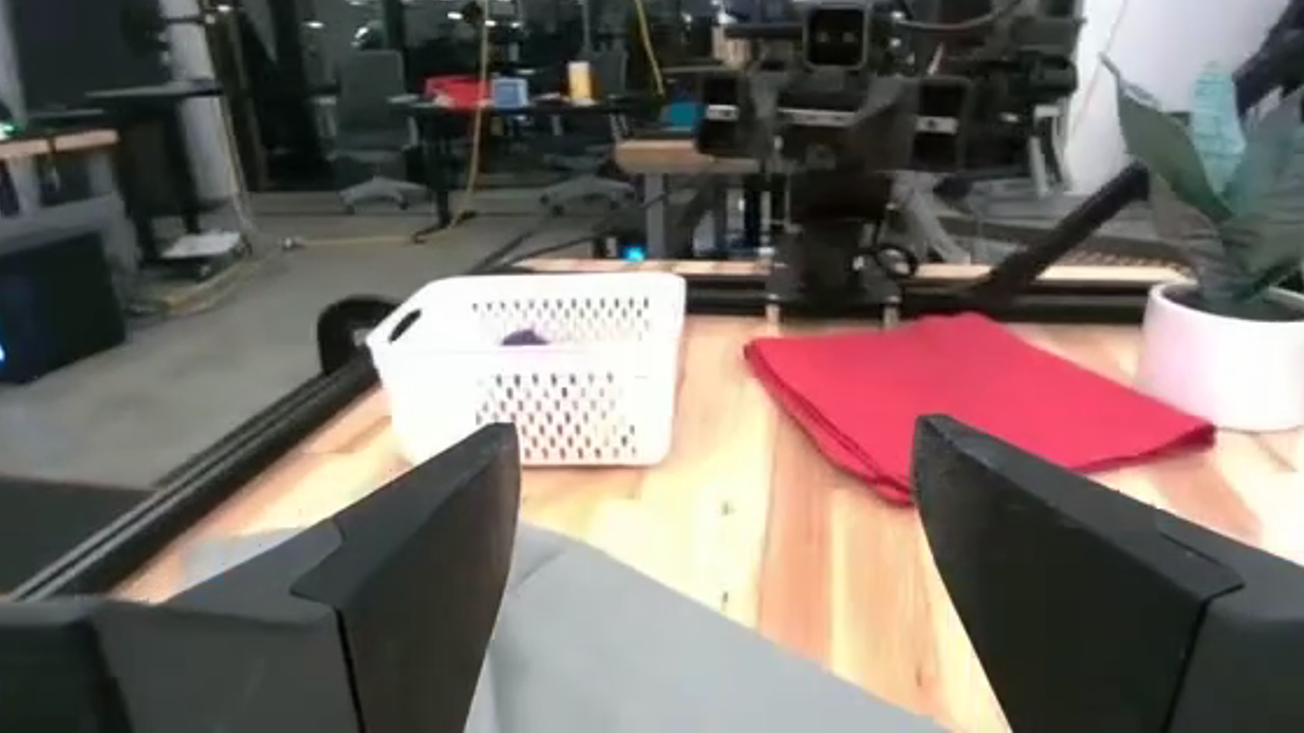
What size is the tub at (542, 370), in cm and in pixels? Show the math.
True size ≈ 18.1 cm
Edges: (376, 370), (677, 370)
Size in the image = 677 − 376 = 301 px
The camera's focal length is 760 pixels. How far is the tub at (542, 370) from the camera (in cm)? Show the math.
Depth = focal length × true size / size in the image = 760 × 18.1 / 301 = 45.7 cm
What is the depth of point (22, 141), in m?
2.92
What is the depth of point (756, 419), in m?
0.53
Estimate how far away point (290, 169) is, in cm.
542.3
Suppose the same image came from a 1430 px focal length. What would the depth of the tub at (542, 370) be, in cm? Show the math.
Depth = focal length × true size / size in the image = 1430 × 18.1 / 301 = 86.0 cm
